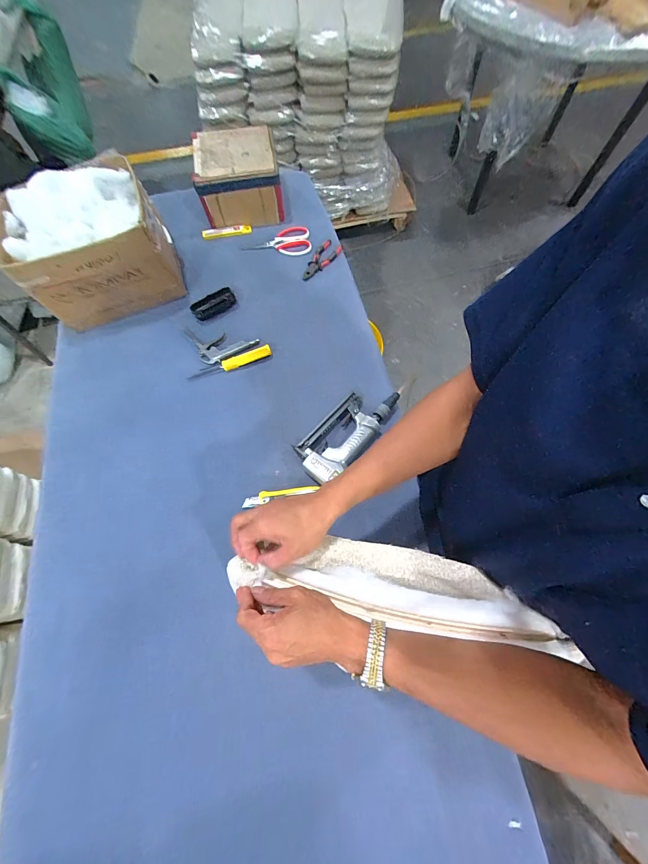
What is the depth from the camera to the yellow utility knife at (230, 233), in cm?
90.2
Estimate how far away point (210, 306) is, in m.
0.78
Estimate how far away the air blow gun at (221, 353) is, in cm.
74.6
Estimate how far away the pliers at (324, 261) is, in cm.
85.6
